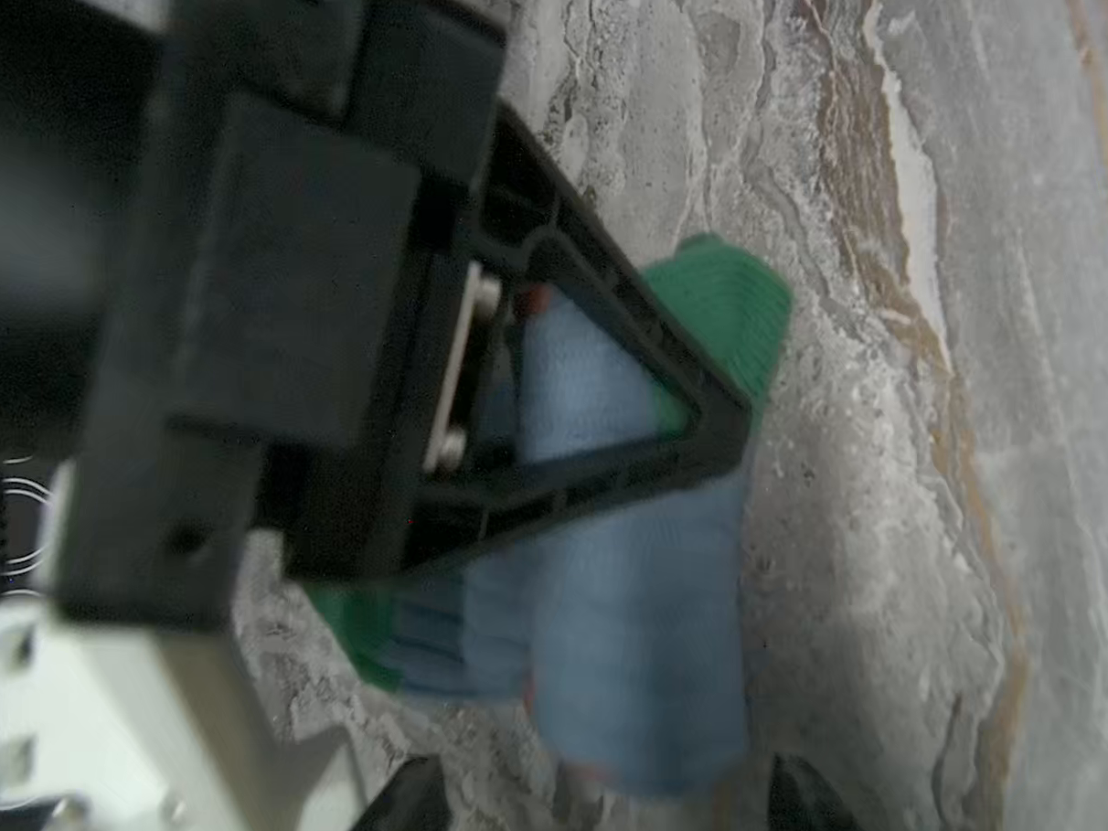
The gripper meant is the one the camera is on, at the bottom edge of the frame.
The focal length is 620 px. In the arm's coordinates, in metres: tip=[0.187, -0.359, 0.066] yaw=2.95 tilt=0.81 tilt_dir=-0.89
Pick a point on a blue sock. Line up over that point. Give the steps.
Blue sock: at (640, 615)
Where the gripper would land: (720, 723)
Error right in the image ≈ -0.011 m
Error up in the image ≈ 0.021 m
Image right, in the arm's axes = (cos(yaw), sin(yaw)) = (cos(2.95), sin(2.95)) = (-0.982, 0.190)
Image up, in the arm's axes = (-sin(yaw), cos(yaw)) = (-0.190, -0.982)
Move = error right × image right + error up × image up = -0.011 × (-0.982, 0.190) + 0.021 × (-0.190, -0.982) = (0.007, -0.023) m
New position = tip + move = (0.187, -0.359) + (0.007, -0.023) = (0.194, -0.382) m
Distance to move = √(0.007² + (-0.023)²) = 0.024 m
Lined up already (within 0.02 m)? 0.024 ≥ 0.02, so no
